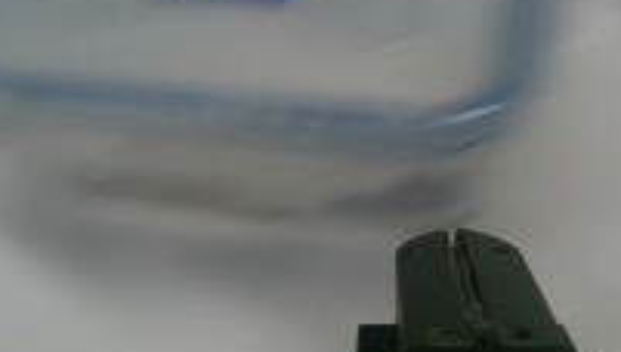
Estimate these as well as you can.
The estimated depth of point (570, 149) from the camera is 161 millimetres.
In the real scene, point (607, 214) and point (125, 29) are separated by 111 millimetres, point to point.
The estimated depth of point (545, 214) from the camera is 152 millimetres.
When point (607, 214) and point (591, 47) are compared by camera distance, the farther is point (591, 47).
The distance from the camera to point (125, 29) is 142 millimetres.
